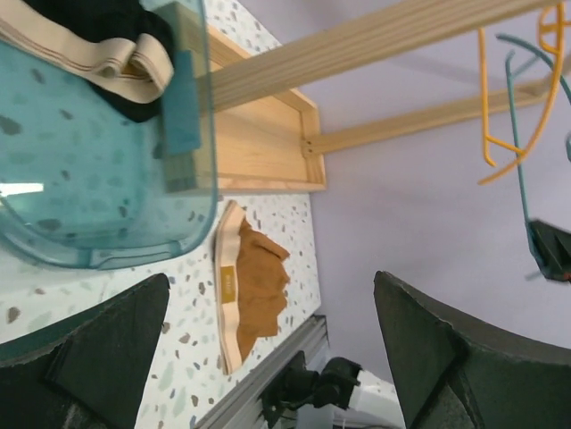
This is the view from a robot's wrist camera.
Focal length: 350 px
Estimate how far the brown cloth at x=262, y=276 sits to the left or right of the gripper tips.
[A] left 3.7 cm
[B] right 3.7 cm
[A]

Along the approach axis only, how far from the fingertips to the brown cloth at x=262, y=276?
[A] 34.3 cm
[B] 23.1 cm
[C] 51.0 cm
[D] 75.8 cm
[B]

